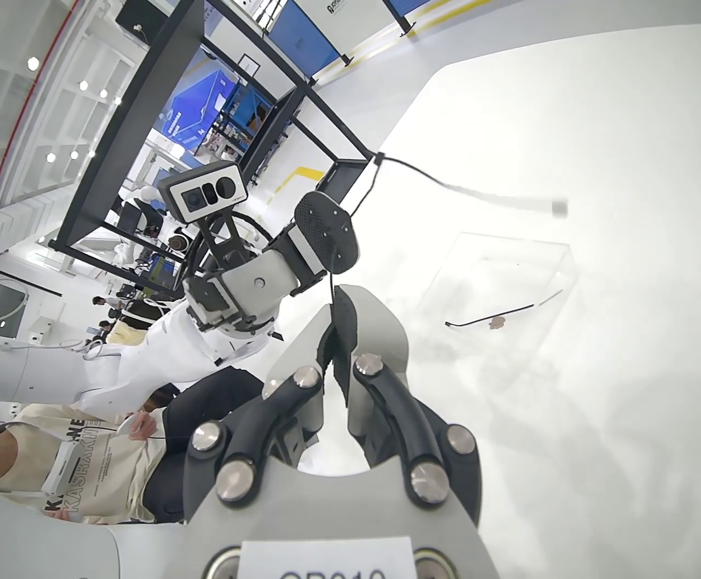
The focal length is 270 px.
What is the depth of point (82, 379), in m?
0.380
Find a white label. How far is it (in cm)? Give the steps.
Location: (358, 557)
Edge pixels: (241, 557), (413, 557)
Apparent span = 413 - 241 = 172 px
True span ~ 3.1 cm
Distance from the camera = focal length * true span / apparent span = 270 * 3.1 / 172 = 4.9 cm
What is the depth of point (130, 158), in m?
0.761
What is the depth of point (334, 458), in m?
0.305
